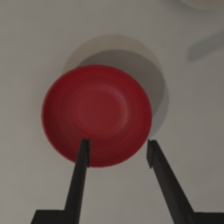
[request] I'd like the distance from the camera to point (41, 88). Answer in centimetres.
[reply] Along the camera's viewing axis, point (41, 88) is 30.2cm out.
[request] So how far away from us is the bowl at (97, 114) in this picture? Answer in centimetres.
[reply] The distance between the lens and the bowl at (97, 114) is 31.6cm.
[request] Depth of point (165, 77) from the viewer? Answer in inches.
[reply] The distance from the camera to point (165, 77) is 11.9in.
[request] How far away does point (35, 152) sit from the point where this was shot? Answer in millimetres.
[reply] The depth of point (35, 152) is 342mm.
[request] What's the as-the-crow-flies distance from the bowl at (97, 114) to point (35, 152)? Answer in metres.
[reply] A string stretched from the bowl at (97, 114) to point (35, 152) would measure 0.135m.
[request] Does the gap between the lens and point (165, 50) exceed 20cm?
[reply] yes
